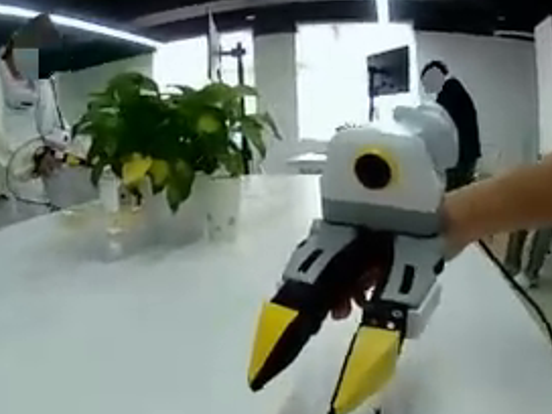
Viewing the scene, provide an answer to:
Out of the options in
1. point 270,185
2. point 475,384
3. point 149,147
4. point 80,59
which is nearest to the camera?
point 475,384

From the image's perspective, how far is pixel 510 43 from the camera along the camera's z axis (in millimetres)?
4707

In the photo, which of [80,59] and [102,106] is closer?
[102,106]

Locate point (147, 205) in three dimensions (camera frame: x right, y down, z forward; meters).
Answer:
(-0.224, -0.005, 0.727)

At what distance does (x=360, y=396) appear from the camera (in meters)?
0.177

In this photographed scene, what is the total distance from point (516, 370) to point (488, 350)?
4.2cm

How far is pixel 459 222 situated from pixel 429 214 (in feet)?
0.247

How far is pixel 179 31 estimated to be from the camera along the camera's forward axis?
5559mm

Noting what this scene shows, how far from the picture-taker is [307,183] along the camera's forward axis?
160.4 centimetres

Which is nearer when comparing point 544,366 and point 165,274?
point 544,366

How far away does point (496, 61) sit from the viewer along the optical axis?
4.778 metres

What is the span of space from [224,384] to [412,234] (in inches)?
7.18

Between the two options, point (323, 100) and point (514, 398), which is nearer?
point (514, 398)

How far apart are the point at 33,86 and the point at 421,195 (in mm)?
1491

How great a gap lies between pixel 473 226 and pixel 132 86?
669 millimetres

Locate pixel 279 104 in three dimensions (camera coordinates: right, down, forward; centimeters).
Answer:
(4.3, -134.0, 548.4)

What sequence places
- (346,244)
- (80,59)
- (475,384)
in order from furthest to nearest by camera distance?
1. (80,59)
2. (475,384)
3. (346,244)

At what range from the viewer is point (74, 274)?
596 mm

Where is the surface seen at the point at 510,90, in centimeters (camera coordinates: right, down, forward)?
(295.9, -158.9, 475.2)

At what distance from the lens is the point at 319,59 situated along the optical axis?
5331mm

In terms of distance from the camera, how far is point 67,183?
1.293 metres

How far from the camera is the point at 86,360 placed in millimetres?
343

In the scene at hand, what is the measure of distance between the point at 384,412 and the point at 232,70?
2.184m
